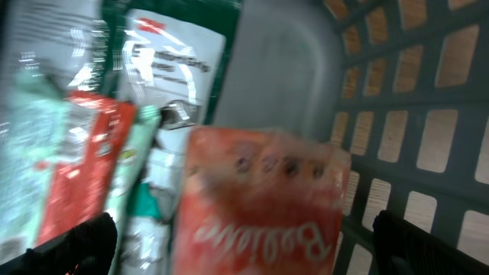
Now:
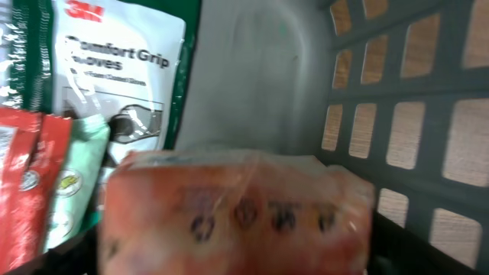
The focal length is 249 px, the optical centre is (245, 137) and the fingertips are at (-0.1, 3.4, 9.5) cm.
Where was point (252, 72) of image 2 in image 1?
[276, 80]
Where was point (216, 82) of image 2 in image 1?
[245, 87]
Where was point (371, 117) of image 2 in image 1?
[369, 122]
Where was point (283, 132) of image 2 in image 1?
[297, 132]
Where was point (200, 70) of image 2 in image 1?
[233, 77]
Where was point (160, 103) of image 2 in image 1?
[200, 100]
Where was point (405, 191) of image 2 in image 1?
[389, 179]
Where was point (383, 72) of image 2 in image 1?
[381, 88]
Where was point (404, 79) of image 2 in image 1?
[395, 93]
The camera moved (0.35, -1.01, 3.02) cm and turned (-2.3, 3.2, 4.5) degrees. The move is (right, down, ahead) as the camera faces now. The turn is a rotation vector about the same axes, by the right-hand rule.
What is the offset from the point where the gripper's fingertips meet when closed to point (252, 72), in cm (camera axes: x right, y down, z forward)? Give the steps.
Same point in image 1: (276, 80)
Lens distortion: small
Without the rotation = (276, 80) rotated by (2.3, -3.2, -4.5) degrees = (257, 68)
Shift in x = 257 − 252 = 5 px, too small to triangulate
Depth ≈ 14.9 cm
Right of the camera = (x − centre x) × depth ÷ focal length = (252 − 245) × 14.9 ÷ 249 = 0.4 cm
Down from the camera = (y − centre y) × depth ÷ focal length = (72 − 137) × 14.9 ÷ 249 = -3.9 cm
Offset = (right, down, depth) − fingertips = (0.4, -3.9, 14.9) − (-0.1, 3.4, 9.5) = (0.5, -7.3, 5.4) cm
Is that point where the fingertips would close? no
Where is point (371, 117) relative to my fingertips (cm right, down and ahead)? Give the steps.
Same point in image 1: (369, 122)
Lens distortion: small
Without the rotation = (369, 122) rotated by (2.3, -3.2, -4.5) degrees = (351, 104)
Shift in x = 351 − 371 = -20 px
Pixels from centre = 351 − 245 = 106 px
Depth = (focal length × move right − pixels from centre × move ahead) ÷ shift = (249 × 0.35 − 106 × 3.02) ÷ (-20) = (87.15 − 320.12) ÷ (-20) = -232.97 ÷ (-20) = 11.6 cm
Right of the camera = (x − centre x) × depth ÷ focal length = (371 − 245) × 11.6 ÷ 249 = 5.9 cm
Down from the camera = (y − centre y) × depth ÷ focal length = (117 − 137) × 11.6 ÷ 249 = -0.9 cm
Offset = (right, down, depth) − fingertips = (5.9, -0.9, 11.6) − (-0.1, 3.4, 9.5) = (6.0, -4.3, 2.1) cm
Is that point where the fingertips would close? no
